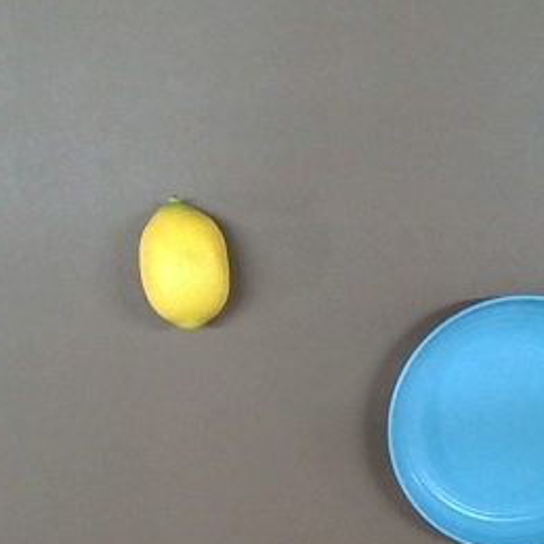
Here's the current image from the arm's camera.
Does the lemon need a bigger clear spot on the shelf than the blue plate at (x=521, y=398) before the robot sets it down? no
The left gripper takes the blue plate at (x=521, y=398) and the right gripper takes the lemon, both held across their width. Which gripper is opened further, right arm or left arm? left arm
